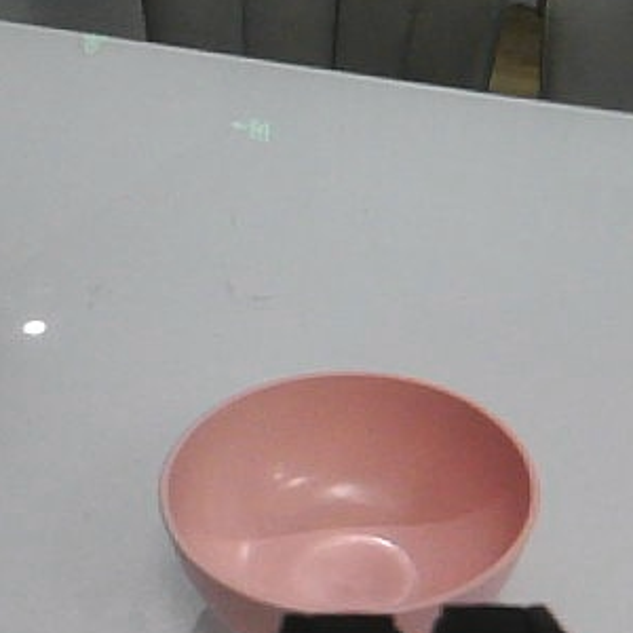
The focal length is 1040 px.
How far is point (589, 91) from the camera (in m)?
1.203
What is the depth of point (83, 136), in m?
0.765
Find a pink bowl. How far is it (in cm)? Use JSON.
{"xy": [330, 492], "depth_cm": 42.2}
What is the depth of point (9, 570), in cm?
40.2
